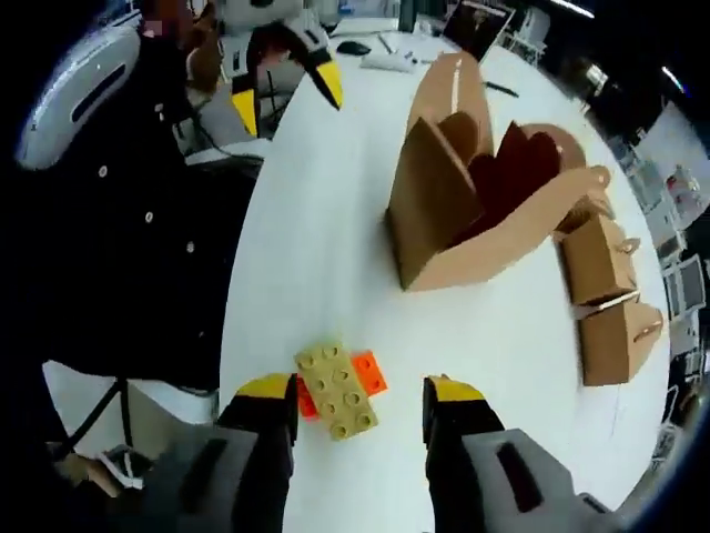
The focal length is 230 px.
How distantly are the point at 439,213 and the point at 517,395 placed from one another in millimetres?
208

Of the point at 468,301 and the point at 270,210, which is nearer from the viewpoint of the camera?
the point at 468,301

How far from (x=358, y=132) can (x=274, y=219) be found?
0.176m

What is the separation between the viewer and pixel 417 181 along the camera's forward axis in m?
0.156

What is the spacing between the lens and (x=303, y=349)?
7.62 inches

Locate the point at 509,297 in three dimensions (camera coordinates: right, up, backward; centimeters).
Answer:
(16.2, -3.1, -21.6)

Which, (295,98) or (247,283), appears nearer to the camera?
(247,283)

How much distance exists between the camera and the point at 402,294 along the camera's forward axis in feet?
0.704

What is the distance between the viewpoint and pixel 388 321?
206 mm

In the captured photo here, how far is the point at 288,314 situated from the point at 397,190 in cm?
14.9

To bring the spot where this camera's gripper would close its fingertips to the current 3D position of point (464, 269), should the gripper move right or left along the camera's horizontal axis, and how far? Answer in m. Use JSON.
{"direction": "right", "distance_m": 0.069}

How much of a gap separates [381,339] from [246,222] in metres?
0.189

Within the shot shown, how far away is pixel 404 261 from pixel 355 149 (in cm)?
17.5

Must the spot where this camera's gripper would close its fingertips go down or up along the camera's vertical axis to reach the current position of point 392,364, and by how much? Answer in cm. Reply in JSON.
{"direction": "down", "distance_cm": 2.9}

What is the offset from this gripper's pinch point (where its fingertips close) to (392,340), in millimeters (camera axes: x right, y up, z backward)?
(17, -8, -72)

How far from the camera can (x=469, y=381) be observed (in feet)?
0.608

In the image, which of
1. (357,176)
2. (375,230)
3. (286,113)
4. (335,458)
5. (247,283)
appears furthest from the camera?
(286,113)

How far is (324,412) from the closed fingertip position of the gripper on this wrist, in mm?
55

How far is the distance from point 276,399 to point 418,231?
137 mm

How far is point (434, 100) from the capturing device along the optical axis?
15.1 centimetres

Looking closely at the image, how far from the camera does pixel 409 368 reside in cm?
19.0

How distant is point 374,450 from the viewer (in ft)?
0.525

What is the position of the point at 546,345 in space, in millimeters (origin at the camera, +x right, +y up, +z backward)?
(214, -90, -196)

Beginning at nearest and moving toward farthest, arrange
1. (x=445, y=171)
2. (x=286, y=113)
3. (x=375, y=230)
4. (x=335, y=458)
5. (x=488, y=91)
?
(x=445, y=171)
(x=335, y=458)
(x=375, y=230)
(x=286, y=113)
(x=488, y=91)

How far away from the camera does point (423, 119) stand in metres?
0.134

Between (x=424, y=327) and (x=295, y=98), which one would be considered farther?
(x=295, y=98)

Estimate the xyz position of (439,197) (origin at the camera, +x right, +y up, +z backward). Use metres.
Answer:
(0.048, 0.043, -0.131)
